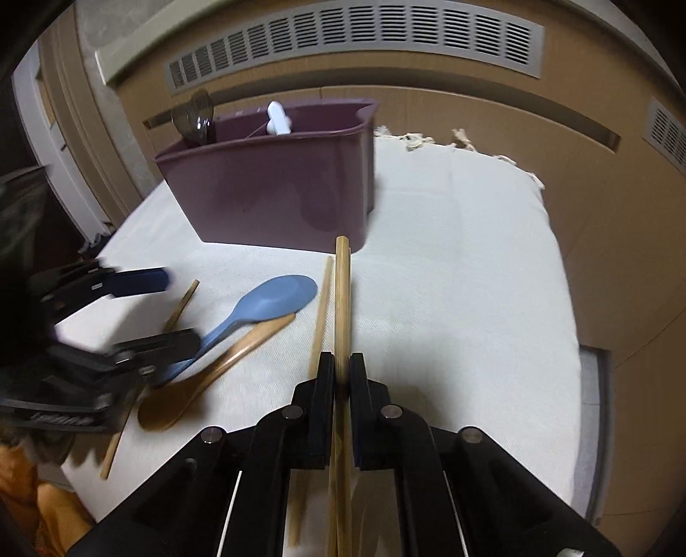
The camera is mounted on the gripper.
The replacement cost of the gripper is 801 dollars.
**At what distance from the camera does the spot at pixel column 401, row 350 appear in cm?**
About 16.1 cm

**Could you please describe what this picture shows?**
A black gripper is positioned over a white cloth-covered surface holding spoons, thin sticks and a purple container with utensils inside.

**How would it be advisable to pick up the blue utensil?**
Grip it by its handle

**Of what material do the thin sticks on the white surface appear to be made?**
Wood or bamboo

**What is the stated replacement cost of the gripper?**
801 dollars

